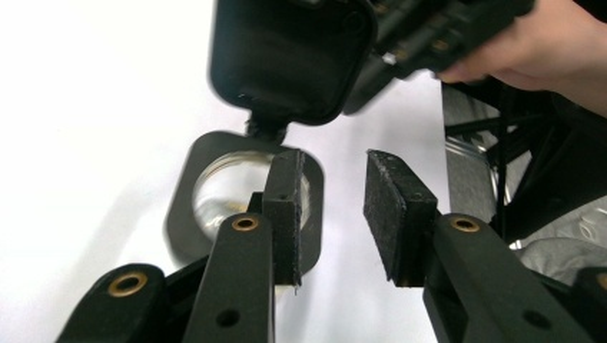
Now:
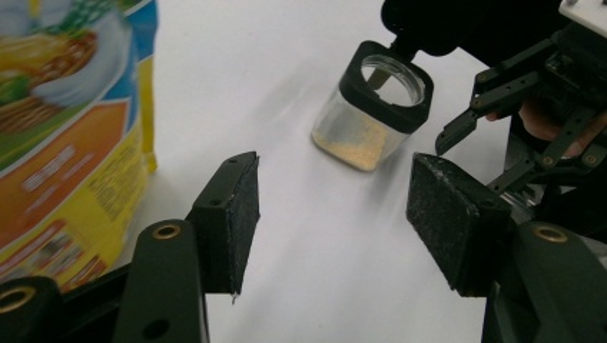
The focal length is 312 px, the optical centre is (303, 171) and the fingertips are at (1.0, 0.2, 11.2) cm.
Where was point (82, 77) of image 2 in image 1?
out of view
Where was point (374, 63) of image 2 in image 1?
[226, 166]
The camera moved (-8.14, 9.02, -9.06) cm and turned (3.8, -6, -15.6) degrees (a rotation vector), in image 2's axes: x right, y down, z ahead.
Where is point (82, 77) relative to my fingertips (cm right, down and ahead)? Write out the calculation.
Match in image 1: out of view, so can't triangulate
Estimated depth ≈ 10.1 cm
Right of the camera ≈ -7.3 cm
Down from the camera ≈ -3.1 cm
Offset = (right, down, depth) - fingertips = (-7.3, -3.1, 10.1) - (1.0, 0.2, 11.2) = (-8.3, -3.3, -1.1) cm
Between the fingers? no
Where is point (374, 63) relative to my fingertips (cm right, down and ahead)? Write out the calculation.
Match in image 1: (226, 166)
Lens distortion: small
Without the rotation = (226, 166) rotated by (-3.8, 6, 15.6) degrees = (261, 171)
Disparity in x = 261 - 374 = -113 px
Pixels from centre = 261 - 303 = -42 px
Depth = (focal length · move right - pixels from centre · move ahead) / disparity = (312 · (-8.14) - (-42) · (-9.06)) / (-113) = (-2539.68 - 380.52) / (-113) = -2920.2 / (-113) = 25.8 cm
Right of the camera = (x - centre x) · depth / focal length = (374 - 303) · 25.8 / 312 = 5.9 cm
Down from the camera = (y - centre y) · depth / focal length = (63 - 171) · 25.8 / 312 = -8.9 cm
Offset = (right, down, depth) - fingertips = (5.9, -8.9, 25.8) - (1.0, 0.2, 11.2) = (4.9, -9.1, 14.6) cm
Between the fingers? no
